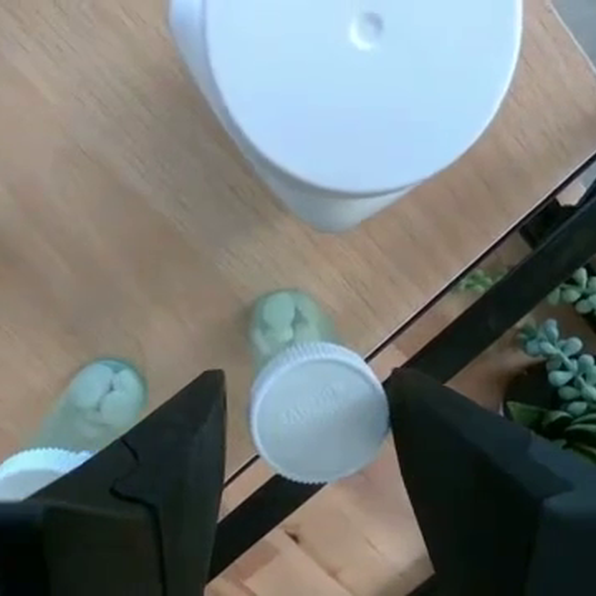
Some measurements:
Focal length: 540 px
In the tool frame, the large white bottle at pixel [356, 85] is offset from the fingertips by 0 millimetres right, 57 millimetres up and 28 millimetres back.
